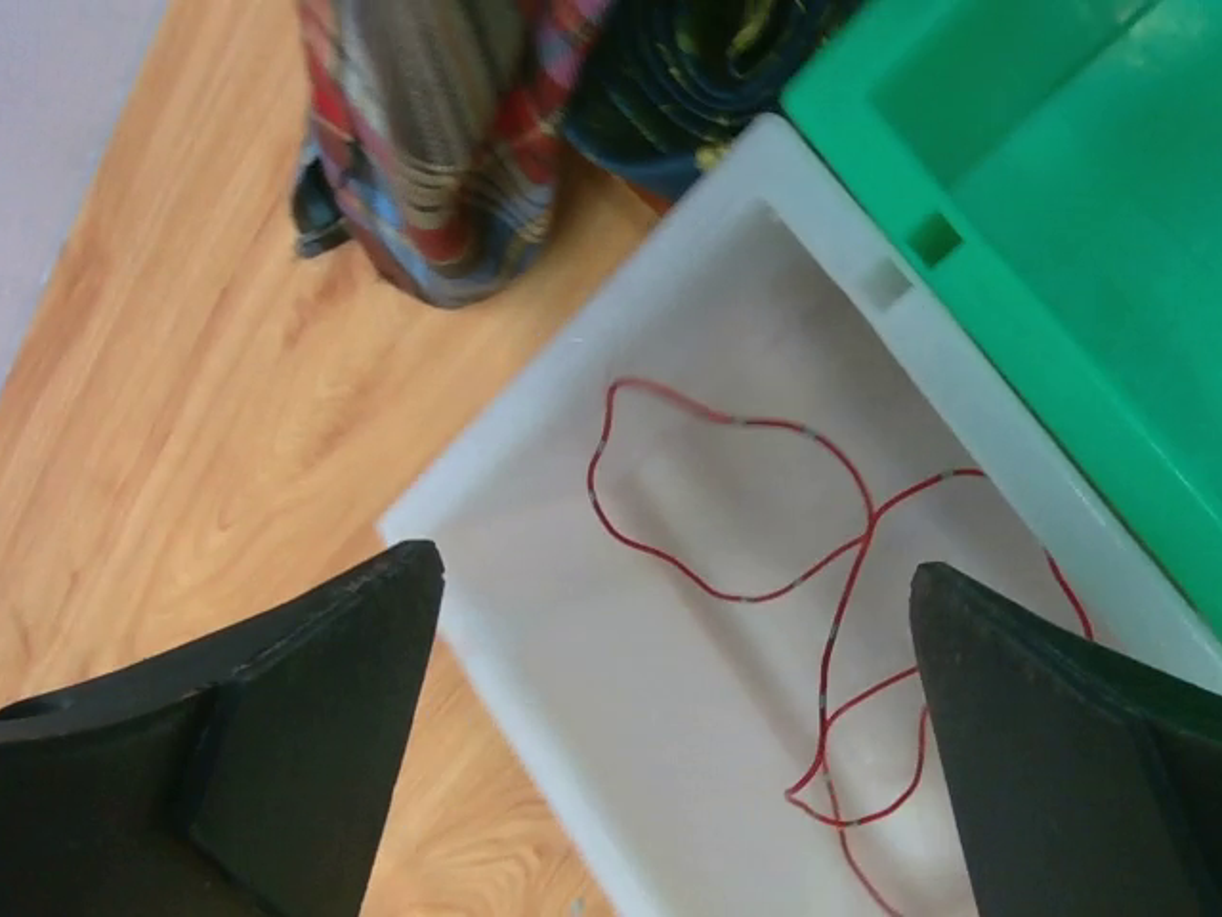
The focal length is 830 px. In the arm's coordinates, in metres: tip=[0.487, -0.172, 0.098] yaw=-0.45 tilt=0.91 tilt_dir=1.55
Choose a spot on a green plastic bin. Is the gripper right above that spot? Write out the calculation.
Green plastic bin: at (1159, 176)
Where the gripper would land: (814, 521)
Gap right in the image ≈ 0.075 m
Gap up in the image ≈ 0.081 m
Image right, in the arm's axes = (cos(yaw), sin(yaw)) = (cos(-0.45), sin(-0.45)) = (0.900, -0.435)
Image up, in the arm's axes = (-sin(yaw), cos(yaw)) = (0.435, 0.900)
Move = gap right × image right + gap up × image up = 0.075 × (0.900, -0.435) + 0.081 × (0.435, 0.900) = (0.103, 0.040) m
New position = tip + move = (0.487, -0.172) + (0.103, 0.040) = (0.590, -0.132) m
Distance to move = √(0.103² + 0.040²) = 0.110 m
Lined up (within 0.02 m)? 0.110 ≥ 0.02, so no
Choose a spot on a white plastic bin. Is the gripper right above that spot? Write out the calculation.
White plastic bin: at (642, 679)
Where the gripper would land: (814, 521)
Gap right in the image ≈ -0.027 m
Gap up in the image ≈ -0.035 m
Image right, in the arm's axes = (cos(yaw), sin(yaw)) = (cos(-0.45), sin(-0.45)) = (0.900, -0.435)
Image up, in the arm's axes = (-sin(yaw), cos(yaw)) = (0.435, 0.900)
Move = gap right × image right + gap up × image up = -0.027 × (0.900, -0.435) + (-0.035) × (0.435, 0.900) = (-0.040, -0.020) m
New position = tip + move = (0.487, -0.172) + (-0.040, -0.020) = (0.447, -0.192) m
Distance to move = √((-0.040)² + (-0.020)²) = 0.045 m
Lined up (within 0.02 m)? 0.045 ≥ 0.02, so no
